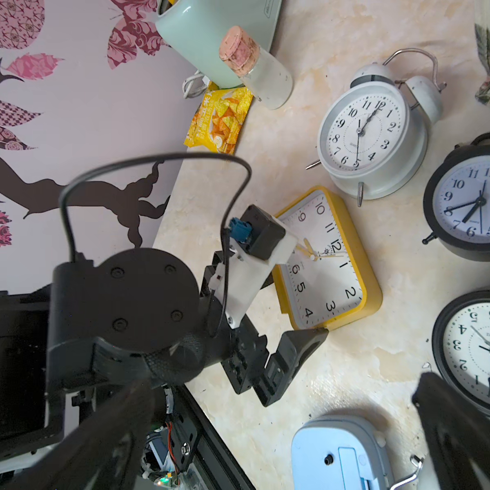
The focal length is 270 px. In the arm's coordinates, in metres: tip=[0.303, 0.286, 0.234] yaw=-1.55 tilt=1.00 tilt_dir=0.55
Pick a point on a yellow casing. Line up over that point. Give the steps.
Yellow casing: at (369, 305)
Spot straight below the gripper: (430, 362)
Offset right in the image ≈ -0.042 m
Offset up in the image ≈ 0.050 m
Image right, in the arm's axes = (cos(yaw), sin(yaw)) = (cos(-1.55), sin(-1.55)) = (0.021, -1.000)
Image up, in the arm's axes = (-sin(yaw), cos(yaw)) = (1.000, 0.021)
Move = offset right × image right + offset up × image up = -0.042 × (0.021, -1.000) + 0.050 × (1.000, 0.021) = (0.049, 0.043) m
Goal = tip + move = (0.303, 0.286) + (0.049, 0.043) = (0.352, 0.329) m
Distance to move = √(0.049² + 0.043²) = 0.065 m
Lined up before the move (within 0.02 m)? 0.065 ≥ 0.02, so no
